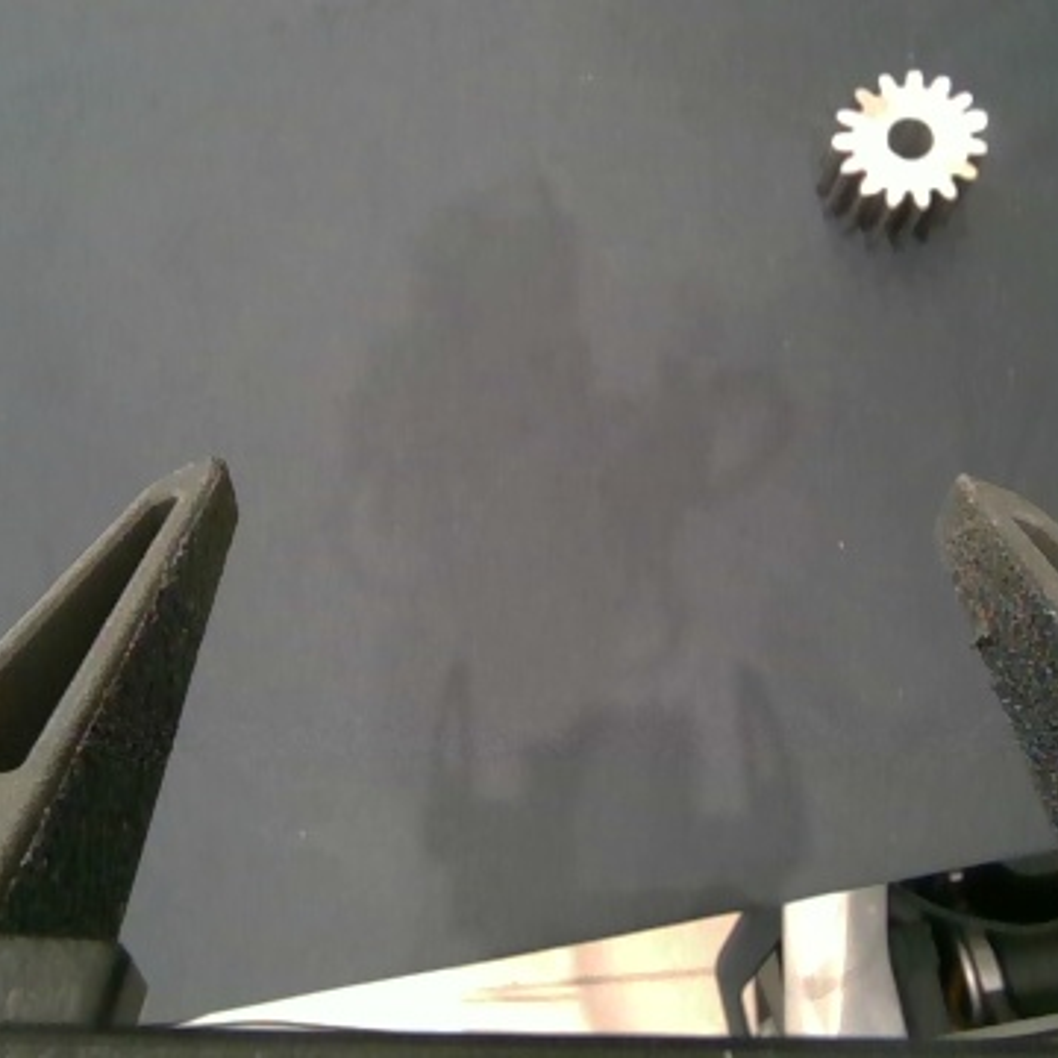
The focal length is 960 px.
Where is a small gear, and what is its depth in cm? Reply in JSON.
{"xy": [909, 145], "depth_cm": 33.3}
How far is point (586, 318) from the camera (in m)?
0.357
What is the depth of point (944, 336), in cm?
34.3
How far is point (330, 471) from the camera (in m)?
0.358
